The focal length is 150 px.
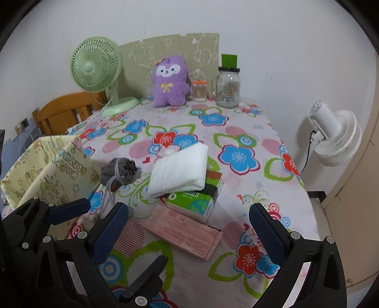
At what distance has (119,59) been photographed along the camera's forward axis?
35.3 centimetres

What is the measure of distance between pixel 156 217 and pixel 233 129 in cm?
27.7

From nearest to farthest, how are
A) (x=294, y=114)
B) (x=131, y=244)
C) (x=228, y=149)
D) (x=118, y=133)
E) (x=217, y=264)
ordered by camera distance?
(x=217, y=264) < (x=131, y=244) < (x=228, y=149) < (x=118, y=133) < (x=294, y=114)

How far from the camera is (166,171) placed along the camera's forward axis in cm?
19.5

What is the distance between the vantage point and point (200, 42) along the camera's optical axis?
1.417ft

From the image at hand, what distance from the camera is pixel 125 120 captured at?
437 millimetres

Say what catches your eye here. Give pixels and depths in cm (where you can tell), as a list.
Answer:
- purple plush [171,80]: 45.0 cm
- yellow fabric bin [45,166]
- grey drawstring pouch [120,173]: 21.0 cm
- green tissue pack [194,201]: 17.1 cm
- pink flat pack [185,234]: 15.6 cm
- green fan [97,66]: 33.1 cm

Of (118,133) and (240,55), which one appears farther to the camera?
(240,55)

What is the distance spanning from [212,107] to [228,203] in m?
0.369

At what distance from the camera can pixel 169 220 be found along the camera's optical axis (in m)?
0.171

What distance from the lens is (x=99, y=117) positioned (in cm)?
50.1

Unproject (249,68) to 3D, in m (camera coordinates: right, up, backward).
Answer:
(0.252, 0.384, -0.470)

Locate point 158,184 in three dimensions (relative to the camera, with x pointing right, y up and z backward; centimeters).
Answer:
(-4.0, -2.9, -19.2)

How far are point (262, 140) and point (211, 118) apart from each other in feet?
0.525

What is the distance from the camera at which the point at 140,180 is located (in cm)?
23.6

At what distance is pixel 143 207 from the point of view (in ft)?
0.646

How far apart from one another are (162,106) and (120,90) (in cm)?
30.8

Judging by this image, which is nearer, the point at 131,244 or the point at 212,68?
the point at 131,244
